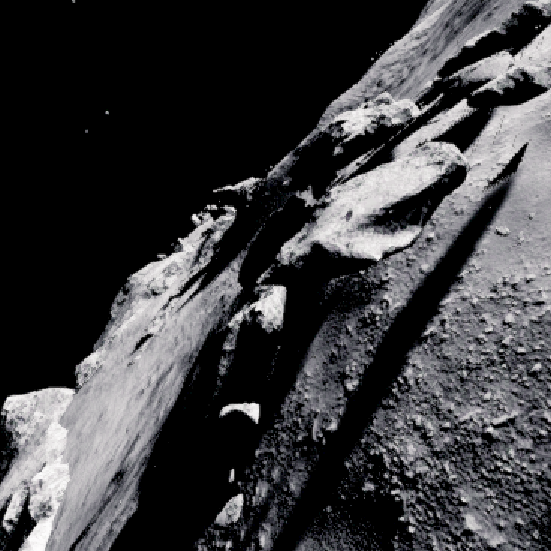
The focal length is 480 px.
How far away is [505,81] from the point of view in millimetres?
3440

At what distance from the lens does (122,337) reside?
52.2 metres

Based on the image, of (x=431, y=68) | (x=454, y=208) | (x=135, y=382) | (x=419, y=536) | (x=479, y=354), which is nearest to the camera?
(x=419, y=536)

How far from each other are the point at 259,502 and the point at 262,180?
124ft

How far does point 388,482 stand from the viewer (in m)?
2.96

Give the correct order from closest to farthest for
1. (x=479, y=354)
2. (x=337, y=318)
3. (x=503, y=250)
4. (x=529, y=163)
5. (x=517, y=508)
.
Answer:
(x=517, y=508), (x=479, y=354), (x=503, y=250), (x=529, y=163), (x=337, y=318)

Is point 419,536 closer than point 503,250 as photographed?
Yes

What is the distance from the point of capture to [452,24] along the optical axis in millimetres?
16640

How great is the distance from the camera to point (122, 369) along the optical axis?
134 feet

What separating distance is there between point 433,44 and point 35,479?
30.2 meters

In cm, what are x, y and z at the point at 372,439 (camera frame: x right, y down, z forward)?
(69, 114, 330)

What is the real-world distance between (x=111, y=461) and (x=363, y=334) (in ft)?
71.9

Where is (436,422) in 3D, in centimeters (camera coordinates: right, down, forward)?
(99, 90, 286)

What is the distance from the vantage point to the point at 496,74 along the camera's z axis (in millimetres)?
4691

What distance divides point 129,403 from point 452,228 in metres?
28.8

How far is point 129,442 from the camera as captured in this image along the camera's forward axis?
2230cm

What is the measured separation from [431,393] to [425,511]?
714mm

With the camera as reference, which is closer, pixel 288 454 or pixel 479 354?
pixel 479 354

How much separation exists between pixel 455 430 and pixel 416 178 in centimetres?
146

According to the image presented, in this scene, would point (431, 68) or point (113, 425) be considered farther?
point (113, 425)

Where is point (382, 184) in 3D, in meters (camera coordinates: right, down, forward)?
(0.62, -0.52, 2.69)

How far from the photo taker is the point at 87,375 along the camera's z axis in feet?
166

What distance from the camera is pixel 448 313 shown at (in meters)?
3.30
